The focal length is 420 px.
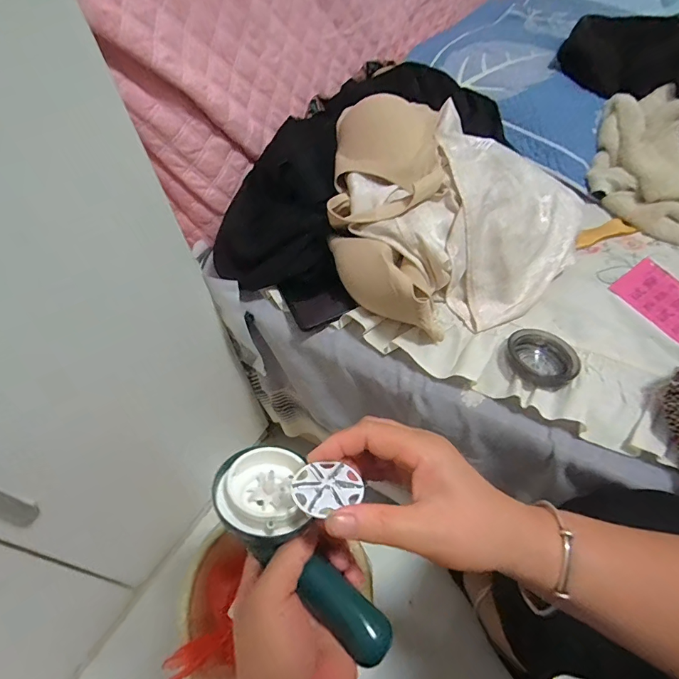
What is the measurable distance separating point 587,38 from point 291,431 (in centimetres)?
90.1

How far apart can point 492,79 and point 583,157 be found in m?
0.228

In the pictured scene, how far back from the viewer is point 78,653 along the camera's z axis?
0.670 metres

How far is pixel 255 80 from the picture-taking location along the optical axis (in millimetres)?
576

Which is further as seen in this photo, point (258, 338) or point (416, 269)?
point (258, 338)

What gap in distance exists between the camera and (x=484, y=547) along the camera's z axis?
0.239 m

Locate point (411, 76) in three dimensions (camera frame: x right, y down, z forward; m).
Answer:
(0.121, -0.440, 0.700)

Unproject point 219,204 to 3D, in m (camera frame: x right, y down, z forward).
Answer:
(-0.164, -0.185, 0.574)

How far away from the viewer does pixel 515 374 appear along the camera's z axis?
1.456 feet

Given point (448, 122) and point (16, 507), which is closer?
point (16, 507)

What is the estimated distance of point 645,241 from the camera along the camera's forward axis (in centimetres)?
59.6

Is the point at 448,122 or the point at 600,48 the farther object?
the point at 600,48

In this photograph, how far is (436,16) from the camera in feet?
3.117

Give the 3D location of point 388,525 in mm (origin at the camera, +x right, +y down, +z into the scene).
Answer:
(28, 104, 235)

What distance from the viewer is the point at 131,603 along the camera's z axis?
0.668m

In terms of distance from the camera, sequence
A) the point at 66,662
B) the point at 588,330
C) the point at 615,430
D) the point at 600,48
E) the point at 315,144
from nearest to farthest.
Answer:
the point at 615,430, the point at 588,330, the point at 315,144, the point at 66,662, the point at 600,48

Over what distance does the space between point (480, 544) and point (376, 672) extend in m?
0.586

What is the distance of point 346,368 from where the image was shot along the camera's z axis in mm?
511

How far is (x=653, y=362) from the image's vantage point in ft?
1.515

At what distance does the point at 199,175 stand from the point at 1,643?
0.724 m

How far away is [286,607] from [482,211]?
438mm

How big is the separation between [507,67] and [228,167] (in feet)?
1.832

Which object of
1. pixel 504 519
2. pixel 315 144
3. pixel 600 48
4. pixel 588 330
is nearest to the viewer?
pixel 504 519
